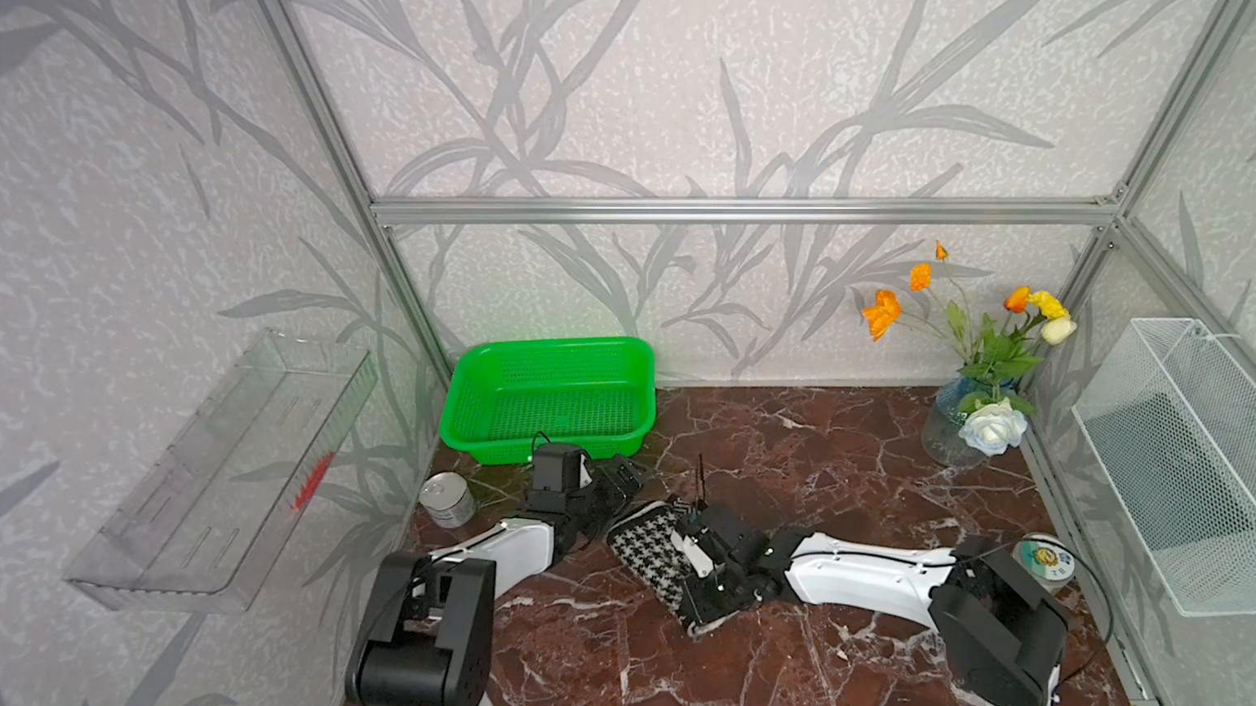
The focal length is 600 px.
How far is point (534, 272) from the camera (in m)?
1.071
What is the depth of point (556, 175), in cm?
94.0
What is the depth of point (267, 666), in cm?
77.3
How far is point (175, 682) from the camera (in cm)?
64.4
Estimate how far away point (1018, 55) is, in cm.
81.9
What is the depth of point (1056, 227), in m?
1.010
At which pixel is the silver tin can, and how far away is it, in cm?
(450, 503), 98.3 cm
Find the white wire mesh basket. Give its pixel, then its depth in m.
(1204, 503), 0.874 m
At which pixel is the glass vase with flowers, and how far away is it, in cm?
(980, 412), 83.1 cm
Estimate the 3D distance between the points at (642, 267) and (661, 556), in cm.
51.3
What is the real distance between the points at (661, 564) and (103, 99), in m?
0.777
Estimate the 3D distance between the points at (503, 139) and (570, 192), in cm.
12.1
